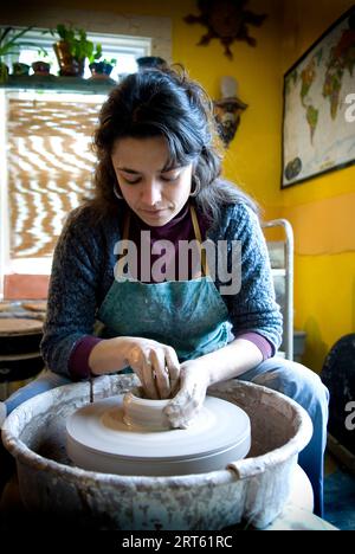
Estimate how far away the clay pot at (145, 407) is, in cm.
75.5
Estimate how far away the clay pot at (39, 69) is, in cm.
258.6
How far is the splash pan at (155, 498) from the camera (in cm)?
55.5
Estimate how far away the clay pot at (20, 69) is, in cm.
257.9
